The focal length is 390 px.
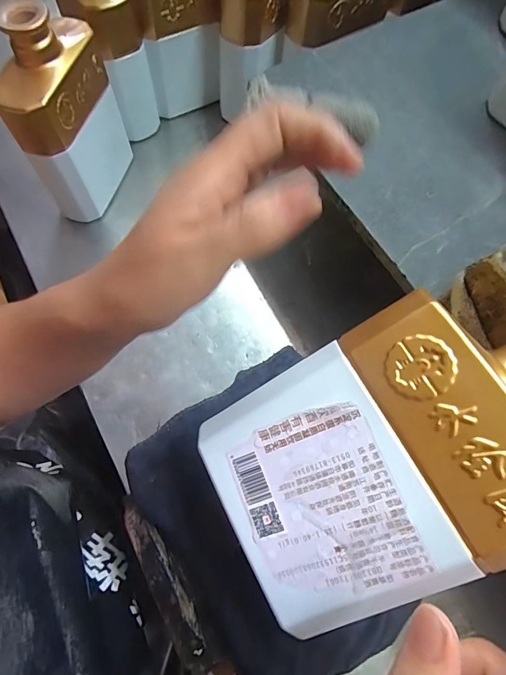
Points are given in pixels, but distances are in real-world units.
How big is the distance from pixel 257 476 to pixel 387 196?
227 mm

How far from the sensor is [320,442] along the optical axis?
179 mm

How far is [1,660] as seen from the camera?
0.163m

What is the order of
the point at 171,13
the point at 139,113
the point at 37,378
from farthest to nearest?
the point at 139,113 → the point at 171,13 → the point at 37,378

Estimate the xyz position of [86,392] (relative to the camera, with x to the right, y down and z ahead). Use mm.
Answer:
(-156, 53, 351)

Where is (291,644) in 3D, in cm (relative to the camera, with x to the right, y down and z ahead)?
(1.9, 15.5, 19.2)

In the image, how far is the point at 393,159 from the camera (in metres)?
0.307

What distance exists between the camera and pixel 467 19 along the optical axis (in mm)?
378

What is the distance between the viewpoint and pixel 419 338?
16.8cm

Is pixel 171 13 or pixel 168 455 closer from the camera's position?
pixel 168 455

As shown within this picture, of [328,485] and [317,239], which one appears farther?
[317,239]

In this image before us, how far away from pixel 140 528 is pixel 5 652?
85mm

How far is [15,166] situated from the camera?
0.444m

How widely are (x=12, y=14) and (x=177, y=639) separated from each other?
0.441 m

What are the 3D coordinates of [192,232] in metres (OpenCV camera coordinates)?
(-0.026, -0.044, 0.164)

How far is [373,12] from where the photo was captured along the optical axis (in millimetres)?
411

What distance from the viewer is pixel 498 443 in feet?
0.499

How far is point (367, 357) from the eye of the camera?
177 mm

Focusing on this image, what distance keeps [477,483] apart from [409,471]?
0.024 metres

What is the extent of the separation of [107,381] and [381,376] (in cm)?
27.2

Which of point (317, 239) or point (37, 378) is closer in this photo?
point (37, 378)

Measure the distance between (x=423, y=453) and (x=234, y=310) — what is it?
0.264 m

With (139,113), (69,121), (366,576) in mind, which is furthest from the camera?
(139,113)
